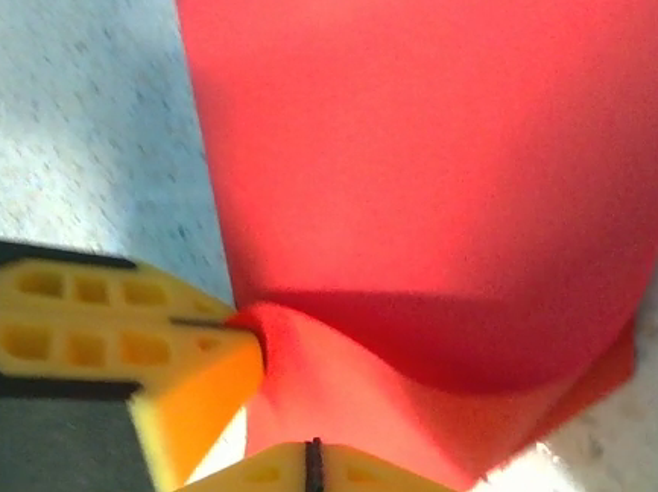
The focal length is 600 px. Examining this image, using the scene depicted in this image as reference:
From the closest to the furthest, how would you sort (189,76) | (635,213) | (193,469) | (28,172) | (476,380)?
(635,213)
(476,380)
(193,469)
(189,76)
(28,172)

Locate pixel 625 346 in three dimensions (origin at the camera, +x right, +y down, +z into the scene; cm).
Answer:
(4.1, 1.4, 8.3)

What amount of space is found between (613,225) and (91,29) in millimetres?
186

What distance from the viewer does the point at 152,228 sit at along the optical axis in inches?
7.39

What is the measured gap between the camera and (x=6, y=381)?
0.104 meters

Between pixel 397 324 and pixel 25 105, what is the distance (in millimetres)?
236

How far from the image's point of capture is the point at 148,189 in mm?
187

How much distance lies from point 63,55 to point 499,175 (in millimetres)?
196

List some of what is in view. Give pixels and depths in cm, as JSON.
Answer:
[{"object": "paper", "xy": [442, 128], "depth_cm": 10.1}]

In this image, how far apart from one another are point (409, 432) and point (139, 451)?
0.178ft

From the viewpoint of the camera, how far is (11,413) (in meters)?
0.103

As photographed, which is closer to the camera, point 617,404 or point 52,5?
point 617,404

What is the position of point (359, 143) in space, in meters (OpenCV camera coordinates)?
(0.006, -0.020, 0.115)

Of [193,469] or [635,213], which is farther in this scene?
[193,469]

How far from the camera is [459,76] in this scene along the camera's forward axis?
3.81 inches

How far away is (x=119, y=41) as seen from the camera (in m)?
0.188

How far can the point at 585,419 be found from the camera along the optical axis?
0.089 metres

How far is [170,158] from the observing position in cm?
17.3
